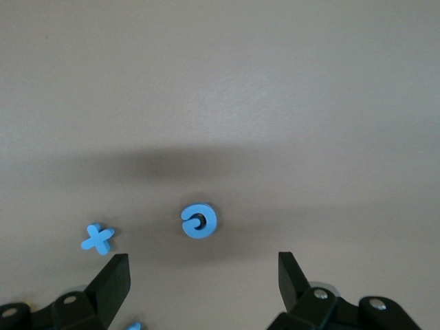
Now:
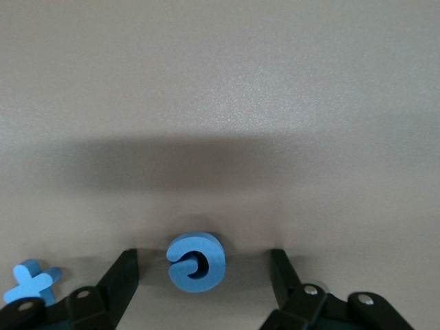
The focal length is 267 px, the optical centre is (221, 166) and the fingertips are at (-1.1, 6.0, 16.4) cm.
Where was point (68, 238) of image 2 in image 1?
[119, 209]
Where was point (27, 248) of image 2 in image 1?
[93, 215]
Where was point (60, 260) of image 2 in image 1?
[114, 223]
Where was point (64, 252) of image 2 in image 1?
[115, 218]
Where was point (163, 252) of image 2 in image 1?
[179, 215]
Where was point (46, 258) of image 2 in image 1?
[105, 222]
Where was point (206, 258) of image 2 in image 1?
[204, 217]
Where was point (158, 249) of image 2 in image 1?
[175, 213]
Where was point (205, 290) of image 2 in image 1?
[205, 236]
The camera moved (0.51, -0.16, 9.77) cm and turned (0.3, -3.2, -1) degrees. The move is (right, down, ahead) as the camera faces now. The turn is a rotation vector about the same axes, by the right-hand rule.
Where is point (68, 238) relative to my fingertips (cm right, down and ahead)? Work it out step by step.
Match in image 1: (119, 209)
Lens distortion: small
With the camera's turn undone = (119, 209) rotated by (-0.3, 3.2, 1) degrees = (135, 208)
Shift in x = 135 - 68 = 67 px
Pixels from centre = 135 - 221 = -86 px
Depth = (focal length × move right - pixels from centre × move ahead) / shift = (267 × 0.51 - (-86) × 9.77) / 67 = (136.17 - (-840.22)) / 67 = 976.39 / 67 = 14.6 cm
Right of the camera = (x - centre x) × depth / focal length = (68 - 221) × 14.6 / 267 = -8.4 cm
Down from the camera = (y - centre y) × depth / focal length = (238 - 166) × 14.6 / 267 = 3.9 cm
Offset = (right, down, depth) - fingertips = (-8.4, 3.9, 14.6) - (-1.1, 6.0, 16.4) = (-7.3, -2.1, -1.8) cm
If I closed now, would that point be between the fingertips? no
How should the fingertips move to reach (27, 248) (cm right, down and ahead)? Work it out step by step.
Match in image 1: (93, 215)
Lens distortion: small
With the camera's turn undone = (93, 215) rotated by (-0.3, 3.2, 1) degrees = (110, 213)
Shift in x = 110 - 27 = 83 px
Pixels from centre = 110 - 221 = -111 px
Depth = (focal length × move right - pixels from centre × move ahead) / shift = (267 × 0.51 - (-111) × 9.77) / 83 = (136.17 - (-1084.47)) / 83 = 1220.64 / 83 = 14.7 cm
Right of the camera = (x - centre x) × depth / focal length = (27 - 221) × 14.7 / 267 = -10.7 cm
Down from the camera = (y - centre y) × depth / focal length = (248 - 166) × 14.7 / 267 = 4.5 cm
Offset = (right, down, depth) - fingertips = (-10.7, 4.5, 14.7) - (-1.1, 6.0, 16.4) = (-9.6, -1.5, -1.7) cm
If I closed now, would that point be between the fingertips? no
